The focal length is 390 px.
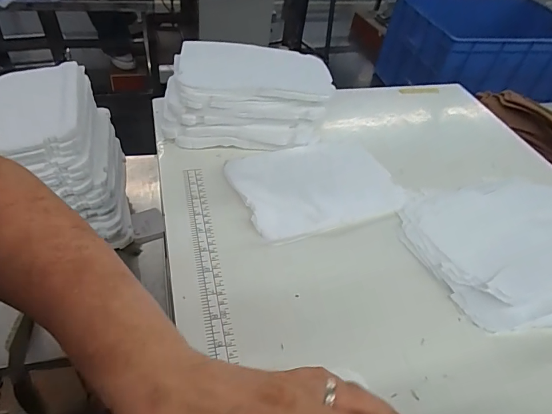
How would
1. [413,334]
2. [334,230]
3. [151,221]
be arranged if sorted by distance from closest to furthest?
[413,334], [334,230], [151,221]

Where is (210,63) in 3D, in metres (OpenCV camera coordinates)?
(-0.095, -0.205, 0.559)

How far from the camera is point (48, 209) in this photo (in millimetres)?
273

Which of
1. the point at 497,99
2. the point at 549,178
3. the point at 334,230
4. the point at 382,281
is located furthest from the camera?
the point at 497,99

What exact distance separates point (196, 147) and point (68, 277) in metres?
0.29

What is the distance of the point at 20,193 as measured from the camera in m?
0.28

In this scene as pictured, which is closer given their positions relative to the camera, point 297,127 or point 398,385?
point 398,385

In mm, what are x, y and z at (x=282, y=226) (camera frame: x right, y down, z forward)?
(6, 21, 422)

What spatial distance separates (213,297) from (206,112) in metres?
0.23

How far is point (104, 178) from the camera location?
56.0cm

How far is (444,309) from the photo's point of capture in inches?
14.93

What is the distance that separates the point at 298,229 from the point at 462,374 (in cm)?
19.5

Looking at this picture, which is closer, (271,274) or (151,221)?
(271,274)

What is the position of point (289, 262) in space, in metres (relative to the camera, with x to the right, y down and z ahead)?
(0.013, 0.056, 0.396)

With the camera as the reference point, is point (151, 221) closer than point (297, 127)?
No

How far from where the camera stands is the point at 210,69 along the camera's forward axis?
56.6 centimetres

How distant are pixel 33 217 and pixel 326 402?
225mm

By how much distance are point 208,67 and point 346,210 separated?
293mm

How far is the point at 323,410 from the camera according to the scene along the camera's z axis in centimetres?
20.8

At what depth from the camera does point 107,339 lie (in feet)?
0.70

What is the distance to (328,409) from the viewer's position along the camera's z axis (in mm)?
210

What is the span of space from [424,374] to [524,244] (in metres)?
0.19

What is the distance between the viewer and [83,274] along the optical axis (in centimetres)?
24.3
